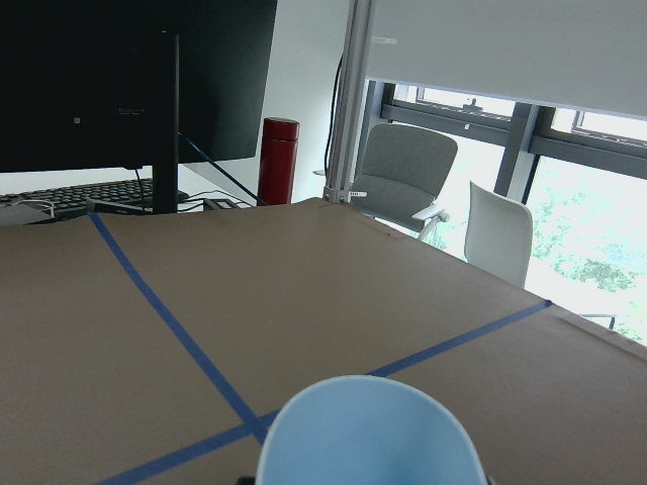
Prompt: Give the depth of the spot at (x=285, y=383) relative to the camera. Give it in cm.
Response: About 35 cm.

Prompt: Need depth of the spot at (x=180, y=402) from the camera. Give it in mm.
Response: About 313 mm.

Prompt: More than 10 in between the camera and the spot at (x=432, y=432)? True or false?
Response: False.

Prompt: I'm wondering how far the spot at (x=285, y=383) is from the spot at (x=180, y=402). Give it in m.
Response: About 0.08 m.

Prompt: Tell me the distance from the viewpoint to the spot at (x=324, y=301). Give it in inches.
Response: About 19 in.

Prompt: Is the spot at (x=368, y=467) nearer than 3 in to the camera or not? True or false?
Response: False.

